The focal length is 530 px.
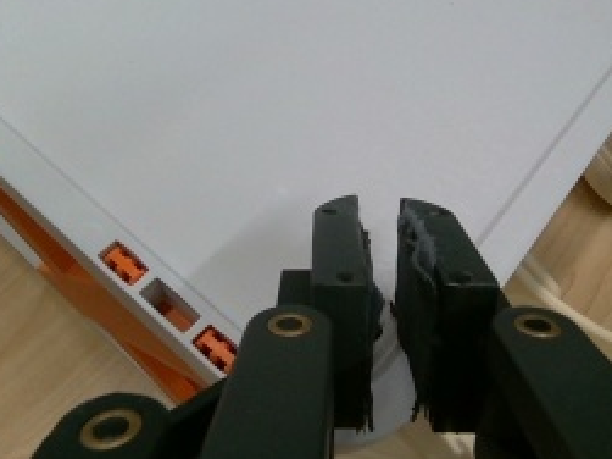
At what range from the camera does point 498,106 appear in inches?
5.13

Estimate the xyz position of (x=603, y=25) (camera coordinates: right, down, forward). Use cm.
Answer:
(8.9, -6.1, 15.4)

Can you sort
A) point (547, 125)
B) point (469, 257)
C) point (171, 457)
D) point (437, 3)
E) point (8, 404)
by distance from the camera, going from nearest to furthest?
point (171, 457), point (469, 257), point (547, 125), point (437, 3), point (8, 404)

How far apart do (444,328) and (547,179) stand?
0.058 metres

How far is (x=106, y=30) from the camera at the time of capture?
0.434 feet

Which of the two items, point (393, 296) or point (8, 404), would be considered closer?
point (393, 296)

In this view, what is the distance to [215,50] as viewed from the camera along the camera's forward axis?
133 mm

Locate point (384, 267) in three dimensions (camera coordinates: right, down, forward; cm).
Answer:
(1.5, 0.7, 10.2)

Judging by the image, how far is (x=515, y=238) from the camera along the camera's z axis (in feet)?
0.347

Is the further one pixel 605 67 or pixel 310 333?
pixel 605 67

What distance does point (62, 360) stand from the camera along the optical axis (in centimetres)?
26.5

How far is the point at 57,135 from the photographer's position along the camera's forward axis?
0.365 ft

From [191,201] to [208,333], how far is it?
0.027 metres

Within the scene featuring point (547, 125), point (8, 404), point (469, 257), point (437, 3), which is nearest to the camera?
point (469, 257)

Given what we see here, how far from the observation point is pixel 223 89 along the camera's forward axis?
0.412ft

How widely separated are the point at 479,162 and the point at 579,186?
26.4cm

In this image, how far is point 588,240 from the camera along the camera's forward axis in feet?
1.054

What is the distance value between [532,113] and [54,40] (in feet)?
0.383

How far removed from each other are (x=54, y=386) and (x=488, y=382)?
0.241m

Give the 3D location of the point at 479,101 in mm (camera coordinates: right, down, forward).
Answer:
(43, -32, 131)

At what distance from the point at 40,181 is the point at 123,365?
184 mm

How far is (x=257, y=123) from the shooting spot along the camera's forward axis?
12.1 cm

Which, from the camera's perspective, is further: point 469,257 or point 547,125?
point 547,125
